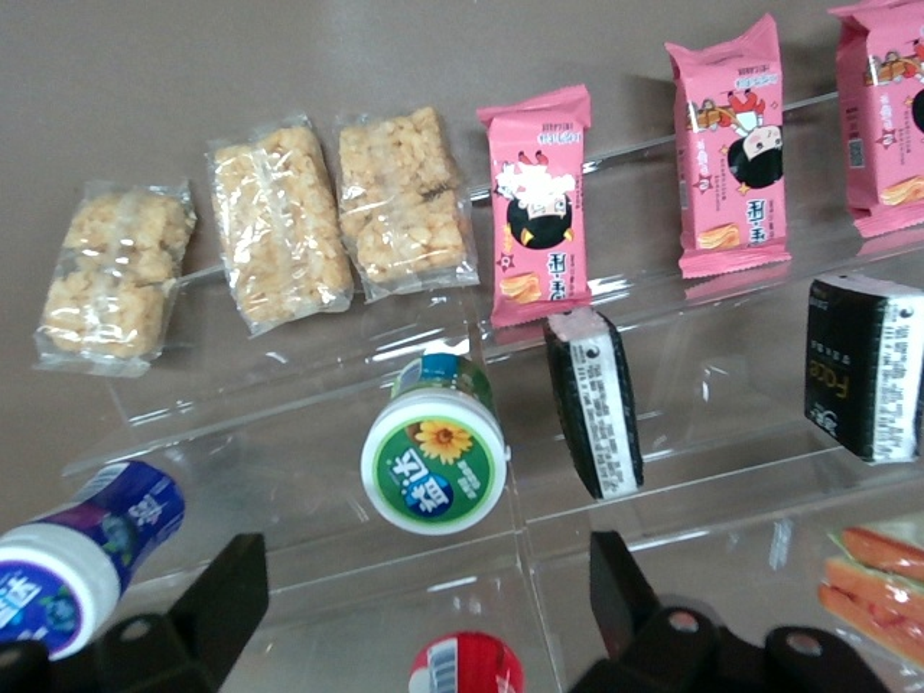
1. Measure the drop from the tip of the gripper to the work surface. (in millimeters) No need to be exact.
221 millimeters
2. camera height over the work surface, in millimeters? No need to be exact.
361 millimeters
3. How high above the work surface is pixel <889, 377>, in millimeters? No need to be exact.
141 millimeters
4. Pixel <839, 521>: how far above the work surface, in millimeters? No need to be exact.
147 millimeters
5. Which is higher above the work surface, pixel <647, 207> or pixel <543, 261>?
pixel <543, 261>
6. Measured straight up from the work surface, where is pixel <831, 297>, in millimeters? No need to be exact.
110 millimeters
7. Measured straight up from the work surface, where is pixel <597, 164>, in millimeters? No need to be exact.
0 millimeters
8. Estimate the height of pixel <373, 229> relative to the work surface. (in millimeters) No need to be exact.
46 millimeters
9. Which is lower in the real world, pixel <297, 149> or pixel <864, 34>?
pixel <297, 149>
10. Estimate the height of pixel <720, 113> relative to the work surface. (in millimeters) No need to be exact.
66 millimeters
